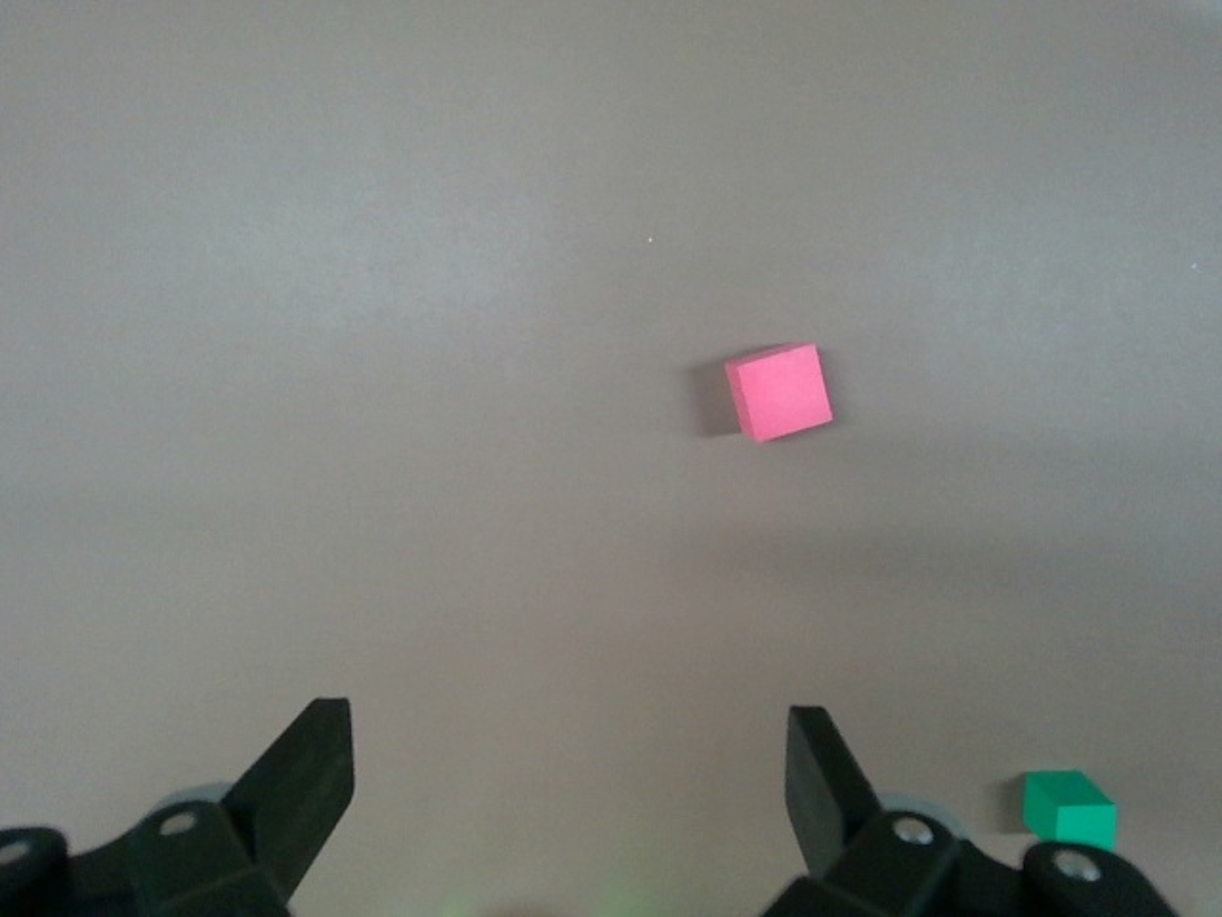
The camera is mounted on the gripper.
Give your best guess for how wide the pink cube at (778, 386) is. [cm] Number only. 6.5
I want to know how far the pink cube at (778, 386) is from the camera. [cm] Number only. 54.4
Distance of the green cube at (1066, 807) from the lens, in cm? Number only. 61.6
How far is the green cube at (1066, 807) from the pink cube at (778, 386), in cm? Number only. 43.7
